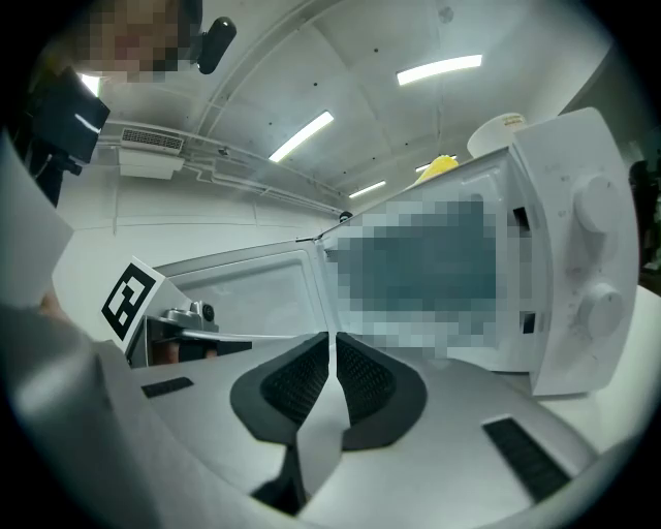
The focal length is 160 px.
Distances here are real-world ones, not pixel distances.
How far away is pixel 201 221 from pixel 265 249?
322.4 cm

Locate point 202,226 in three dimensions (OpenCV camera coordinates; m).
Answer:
(-2.421, -0.651, 2.387)

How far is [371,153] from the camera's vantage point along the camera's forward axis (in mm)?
3823

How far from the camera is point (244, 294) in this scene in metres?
0.257

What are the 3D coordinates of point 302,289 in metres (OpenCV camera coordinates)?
(-0.062, 0.057, 0.311)

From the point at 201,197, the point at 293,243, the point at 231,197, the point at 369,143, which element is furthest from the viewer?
the point at 369,143

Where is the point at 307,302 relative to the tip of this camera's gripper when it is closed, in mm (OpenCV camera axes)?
(-45, 30, 205)

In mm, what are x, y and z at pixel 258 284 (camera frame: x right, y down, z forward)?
(-137, 43, 272)

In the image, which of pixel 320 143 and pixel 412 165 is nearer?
pixel 320 143

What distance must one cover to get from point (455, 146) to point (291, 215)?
527.3cm

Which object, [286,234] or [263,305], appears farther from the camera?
[286,234]

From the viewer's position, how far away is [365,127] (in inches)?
112.46

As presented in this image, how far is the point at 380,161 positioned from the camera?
422.7cm

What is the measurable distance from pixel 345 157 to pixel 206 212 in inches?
144.86

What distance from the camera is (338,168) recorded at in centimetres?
433.9

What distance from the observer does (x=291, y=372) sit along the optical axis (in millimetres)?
68

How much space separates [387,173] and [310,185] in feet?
8.743

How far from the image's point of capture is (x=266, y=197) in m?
3.640

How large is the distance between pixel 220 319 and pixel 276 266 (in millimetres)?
141

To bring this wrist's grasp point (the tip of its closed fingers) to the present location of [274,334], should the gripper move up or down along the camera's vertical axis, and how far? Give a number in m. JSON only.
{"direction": "down", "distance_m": 0.086}

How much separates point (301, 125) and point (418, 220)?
351.3 cm

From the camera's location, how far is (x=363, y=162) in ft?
13.813

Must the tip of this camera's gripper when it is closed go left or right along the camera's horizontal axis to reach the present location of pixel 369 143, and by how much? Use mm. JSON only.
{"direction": "right", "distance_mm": 946}

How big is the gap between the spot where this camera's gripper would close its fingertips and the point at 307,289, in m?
0.211

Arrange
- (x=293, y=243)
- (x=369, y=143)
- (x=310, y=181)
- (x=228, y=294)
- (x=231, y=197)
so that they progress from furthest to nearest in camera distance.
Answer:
1. (x=310, y=181)
2. (x=369, y=143)
3. (x=231, y=197)
4. (x=293, y=243)
5. (x=228, y=294)

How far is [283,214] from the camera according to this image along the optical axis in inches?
155.94

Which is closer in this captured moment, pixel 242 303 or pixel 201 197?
pixel 242 303
